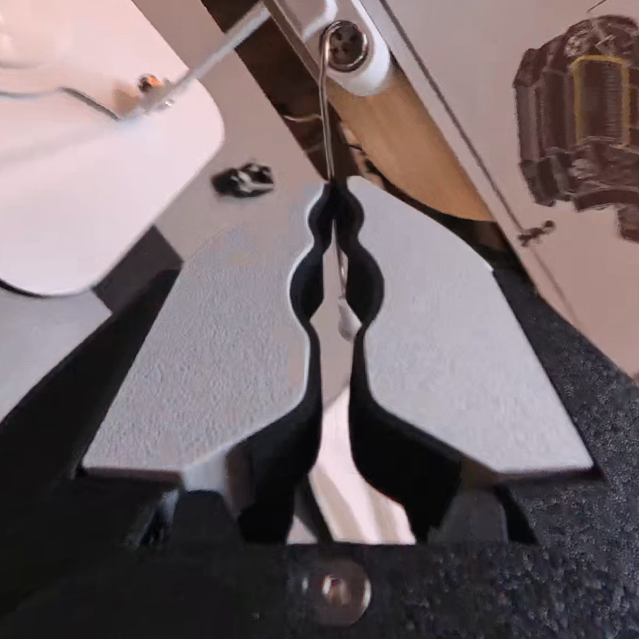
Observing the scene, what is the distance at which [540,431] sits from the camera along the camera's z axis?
71 millimetres

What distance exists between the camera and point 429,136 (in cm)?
12.9

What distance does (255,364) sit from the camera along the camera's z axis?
8.1 cm

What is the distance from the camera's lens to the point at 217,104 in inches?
12.17

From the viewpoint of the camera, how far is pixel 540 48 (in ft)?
0.367

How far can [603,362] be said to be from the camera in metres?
0.079

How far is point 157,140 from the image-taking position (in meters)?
0.263

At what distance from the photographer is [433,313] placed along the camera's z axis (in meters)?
0.087

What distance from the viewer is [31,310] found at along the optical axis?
0.207 metres
